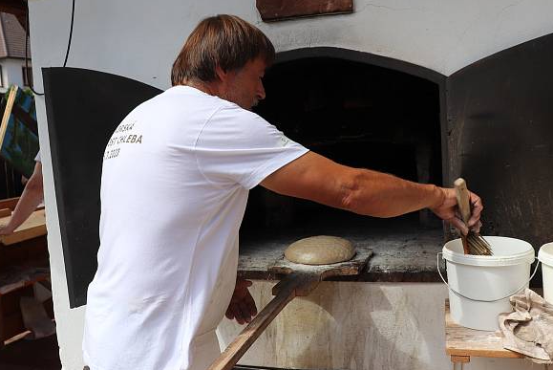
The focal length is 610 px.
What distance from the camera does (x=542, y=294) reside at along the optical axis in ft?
7.05

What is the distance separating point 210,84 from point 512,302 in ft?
3.59

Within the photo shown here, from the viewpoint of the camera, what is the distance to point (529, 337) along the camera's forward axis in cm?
175

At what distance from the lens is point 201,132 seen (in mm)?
1541

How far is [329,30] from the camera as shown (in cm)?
229

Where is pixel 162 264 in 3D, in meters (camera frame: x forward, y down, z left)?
(1.60, 0.21, 0.30)

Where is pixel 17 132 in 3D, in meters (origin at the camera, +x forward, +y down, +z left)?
(4.45, -0.39, 1.92)

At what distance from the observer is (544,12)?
2075 mm

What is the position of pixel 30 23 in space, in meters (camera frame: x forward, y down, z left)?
(2.65, -0.72, 1.10)

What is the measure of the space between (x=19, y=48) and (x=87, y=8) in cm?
2399

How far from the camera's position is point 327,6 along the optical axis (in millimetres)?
2248

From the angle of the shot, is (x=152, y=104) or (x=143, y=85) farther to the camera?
(x=143, y=85)

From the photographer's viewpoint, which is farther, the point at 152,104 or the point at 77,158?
the point at 77,158

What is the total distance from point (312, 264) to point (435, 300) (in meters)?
0.47

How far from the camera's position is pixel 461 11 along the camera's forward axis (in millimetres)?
2150

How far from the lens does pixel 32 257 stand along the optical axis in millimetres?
5375

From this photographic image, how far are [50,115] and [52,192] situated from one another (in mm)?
446

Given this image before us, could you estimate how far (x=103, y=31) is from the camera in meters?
2.56

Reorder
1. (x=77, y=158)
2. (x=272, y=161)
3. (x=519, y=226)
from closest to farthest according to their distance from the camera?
(x=272, y=161), (x=519, y=226), (x=77, y=158)

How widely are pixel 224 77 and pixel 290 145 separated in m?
0.35

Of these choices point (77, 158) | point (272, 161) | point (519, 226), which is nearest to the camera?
point (272, 161)

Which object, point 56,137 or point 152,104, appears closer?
point 152,104

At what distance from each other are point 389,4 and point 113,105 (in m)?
1.16
